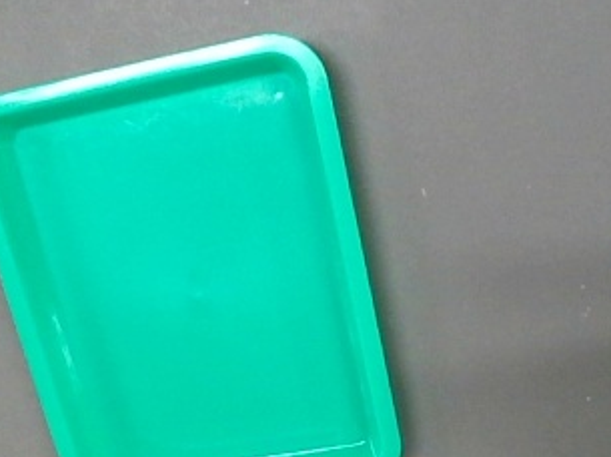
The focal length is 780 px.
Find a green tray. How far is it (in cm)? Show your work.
Position in the image: (165, 201)
Endpoints: (17, 326), (362, 250)
Apparent size = sqrt((362 - 17)**2 + (326 - 250)**2) = 353 px
Actual size ~ 26.0 cm
Distance from the camera = focal length * actual size / apparent size = 780 * 26.0 / 353 = 57.5 cm
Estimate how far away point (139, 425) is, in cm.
61.5
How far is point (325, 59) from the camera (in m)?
0.528
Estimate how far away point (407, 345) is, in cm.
57.8
